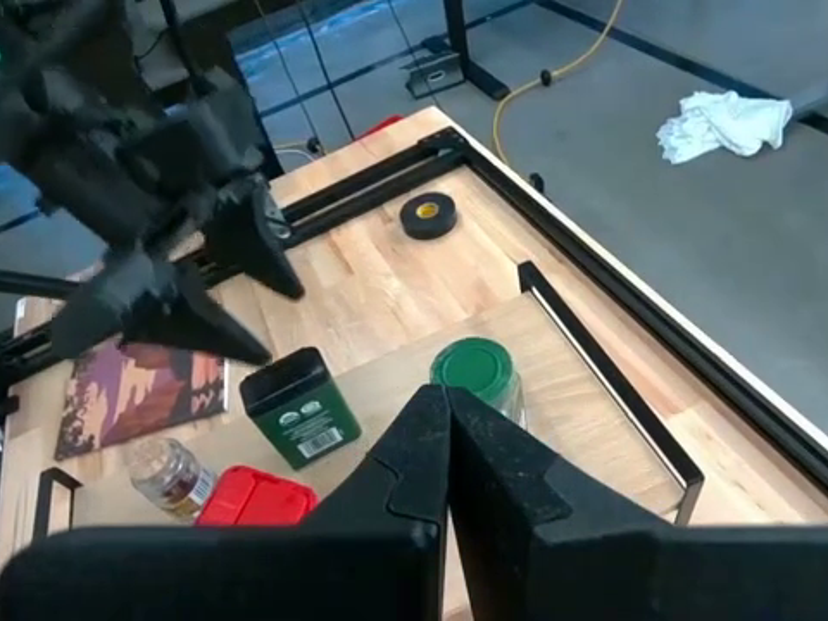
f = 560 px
> Is the gripper currently to the right of the black bar at column 533, row 283, so that it must move left?
No.
> How far ahead, along the approach direction, is the green-lidded jar at column 473, row 363 from the gripper fingers? Tell me briefly.
Close to 176 mm.
> Horizontal alignment with the green-lidded jar at column 473, row 363 requires moving which way, left or right? Tell me briefly.
Confirmed: right.
> Suppose you drive the end effector forward by 500 mm. Would you still come up short of the black bar at column 533, row 283?
No.
